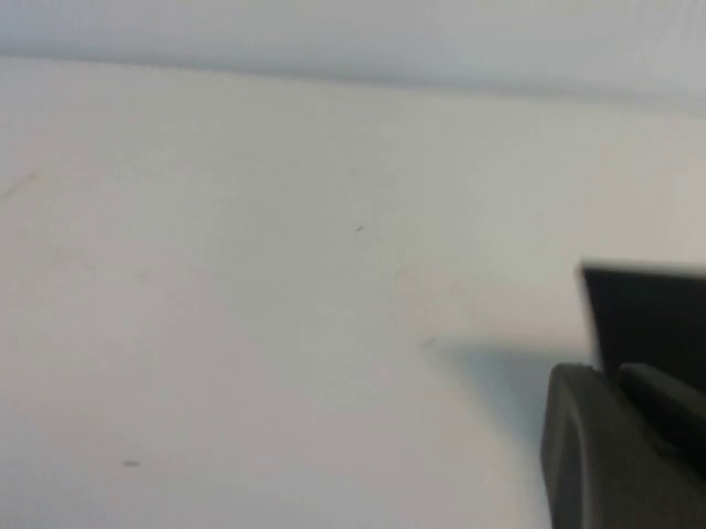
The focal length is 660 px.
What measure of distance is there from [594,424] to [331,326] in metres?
0.25

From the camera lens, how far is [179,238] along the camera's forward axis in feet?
1.26

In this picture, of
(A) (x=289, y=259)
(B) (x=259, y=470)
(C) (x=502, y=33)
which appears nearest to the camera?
(B) (x=259, y=470)

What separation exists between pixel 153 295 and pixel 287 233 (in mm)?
89

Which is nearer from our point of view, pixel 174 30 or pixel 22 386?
pixel 22 386

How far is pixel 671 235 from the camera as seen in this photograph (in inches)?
16.17

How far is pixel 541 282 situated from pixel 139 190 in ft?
0.83

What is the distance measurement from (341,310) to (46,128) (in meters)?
0.30

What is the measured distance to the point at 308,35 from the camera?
1.914 feet

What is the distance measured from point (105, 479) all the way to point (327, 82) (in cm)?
42.9

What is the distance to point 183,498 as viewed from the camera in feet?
0.82

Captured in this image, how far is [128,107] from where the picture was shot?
0.53 metres

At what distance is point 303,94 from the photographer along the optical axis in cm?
56.9

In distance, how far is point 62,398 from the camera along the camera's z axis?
0.934 feet

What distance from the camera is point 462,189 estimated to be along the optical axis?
0.45 metres

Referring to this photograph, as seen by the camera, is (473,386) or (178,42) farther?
(178,42)

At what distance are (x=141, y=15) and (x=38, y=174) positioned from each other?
0.733 ft

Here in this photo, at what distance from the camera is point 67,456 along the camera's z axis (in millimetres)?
260

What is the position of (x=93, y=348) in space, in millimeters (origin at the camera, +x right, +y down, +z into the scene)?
(-118, 35, 310)

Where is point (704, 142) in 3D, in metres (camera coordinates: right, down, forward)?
(0.274, -0.101, 0.518)

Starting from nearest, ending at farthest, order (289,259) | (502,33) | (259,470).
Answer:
(259,470) < (289,259) < (502,33)

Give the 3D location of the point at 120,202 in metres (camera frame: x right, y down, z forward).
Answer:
(-0.142, -0.044, 0.417)
